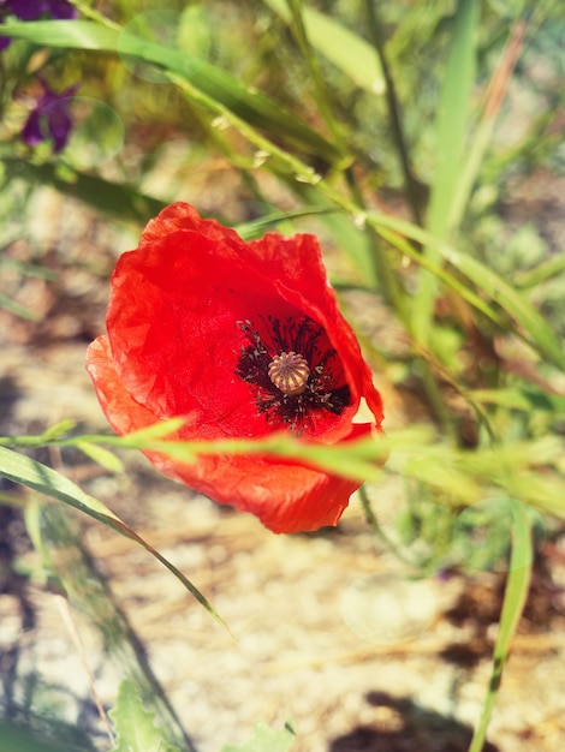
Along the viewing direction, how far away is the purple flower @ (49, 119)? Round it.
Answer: The purple flower @ (49, 119) is at a depth of 36 cm.
